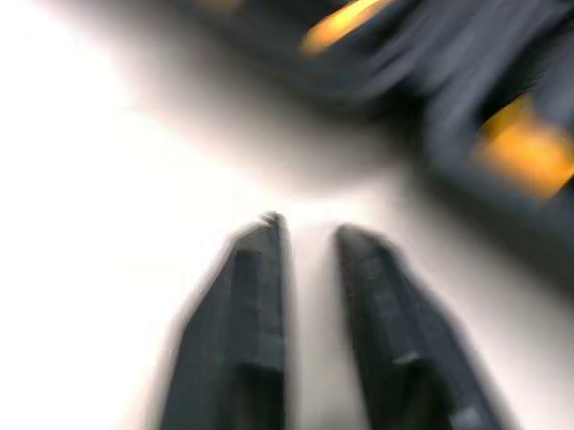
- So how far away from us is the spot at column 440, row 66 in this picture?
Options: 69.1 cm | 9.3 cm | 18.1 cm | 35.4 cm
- 9.3 cm
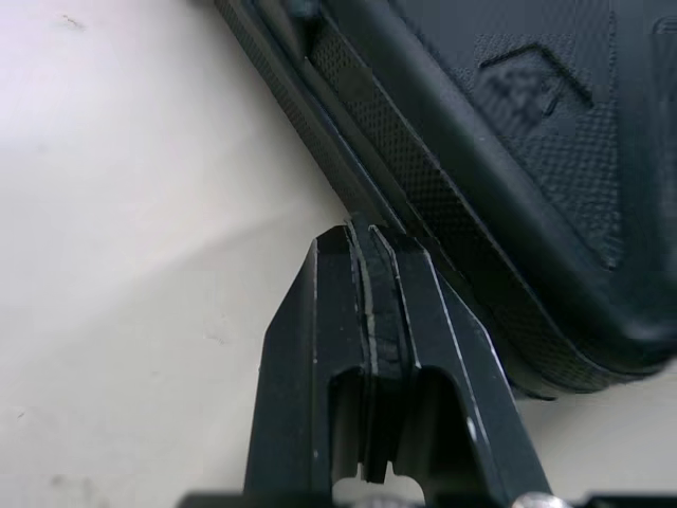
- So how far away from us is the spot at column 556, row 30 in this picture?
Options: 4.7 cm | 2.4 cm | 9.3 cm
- 9.3 cm
